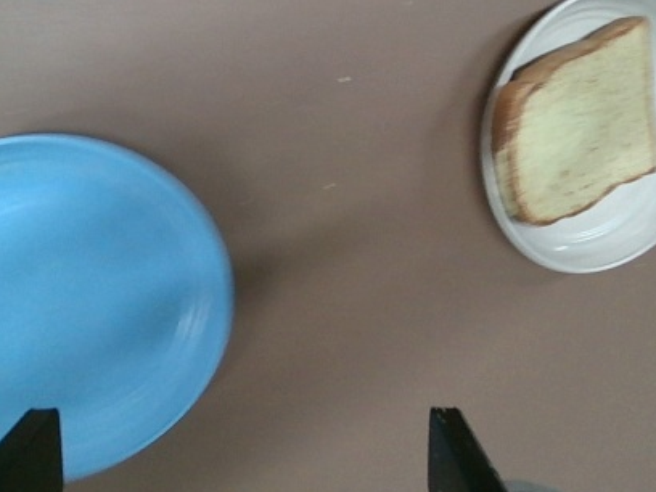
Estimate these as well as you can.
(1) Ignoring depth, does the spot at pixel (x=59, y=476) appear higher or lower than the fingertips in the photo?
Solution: lower
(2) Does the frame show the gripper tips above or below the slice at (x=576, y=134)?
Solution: below
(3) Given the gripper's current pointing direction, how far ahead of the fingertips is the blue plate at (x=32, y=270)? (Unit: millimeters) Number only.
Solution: 178
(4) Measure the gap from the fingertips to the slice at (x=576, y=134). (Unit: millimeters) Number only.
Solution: 330
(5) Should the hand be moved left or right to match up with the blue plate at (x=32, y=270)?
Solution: left
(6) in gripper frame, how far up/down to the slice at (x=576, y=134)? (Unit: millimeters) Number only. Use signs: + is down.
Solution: -74
